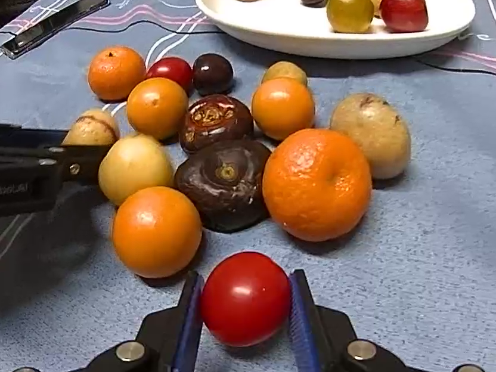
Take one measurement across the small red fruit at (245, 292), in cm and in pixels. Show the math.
Real size ~ 3.0 cm
Edges: (245, 251), (245, 347)
Size in the image = 347 - 251 = 96 px
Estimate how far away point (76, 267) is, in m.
0.164
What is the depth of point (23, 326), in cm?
14.3
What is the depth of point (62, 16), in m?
0.421
